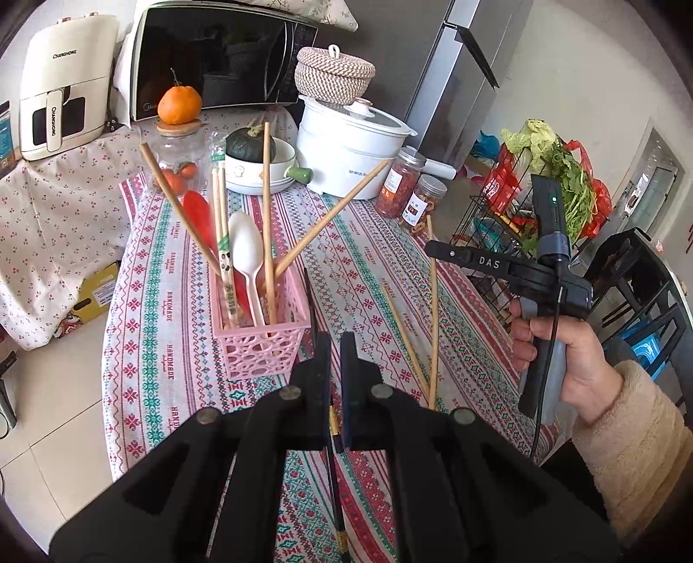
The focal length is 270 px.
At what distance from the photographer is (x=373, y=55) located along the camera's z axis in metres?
0.58

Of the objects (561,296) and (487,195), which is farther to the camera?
(487,195)

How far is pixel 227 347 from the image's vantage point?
0.645 feet

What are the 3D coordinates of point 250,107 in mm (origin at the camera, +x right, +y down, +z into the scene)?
(-218, -426, 568)

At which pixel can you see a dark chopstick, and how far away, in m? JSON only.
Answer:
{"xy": [331, 468], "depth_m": 0.200}

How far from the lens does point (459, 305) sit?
413 millimetres

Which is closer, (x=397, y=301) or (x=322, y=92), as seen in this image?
(x=397, y=301)

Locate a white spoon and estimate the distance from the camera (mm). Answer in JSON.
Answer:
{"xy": [247, 251], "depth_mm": 209}

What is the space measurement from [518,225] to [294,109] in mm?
682

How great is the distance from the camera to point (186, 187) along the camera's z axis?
0.42m

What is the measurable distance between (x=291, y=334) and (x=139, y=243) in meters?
0.28

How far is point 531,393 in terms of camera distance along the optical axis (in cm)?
17.0

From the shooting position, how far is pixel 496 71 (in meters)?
1.79

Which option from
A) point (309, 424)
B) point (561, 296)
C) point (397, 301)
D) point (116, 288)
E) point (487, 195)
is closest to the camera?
point (309, 424)

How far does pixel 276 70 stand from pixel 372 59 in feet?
0.99

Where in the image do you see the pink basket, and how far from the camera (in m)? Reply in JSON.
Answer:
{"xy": [260, 342], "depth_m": 0.200}

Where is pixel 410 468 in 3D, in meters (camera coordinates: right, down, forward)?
(0.018, 0.046, 0.048)

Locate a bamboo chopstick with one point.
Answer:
(434, 312)

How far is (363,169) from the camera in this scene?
47.7cm

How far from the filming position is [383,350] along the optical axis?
0.32 meters

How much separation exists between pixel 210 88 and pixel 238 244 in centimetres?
47.4

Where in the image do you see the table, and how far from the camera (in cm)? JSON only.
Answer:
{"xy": [143, 355], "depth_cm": 21.8}
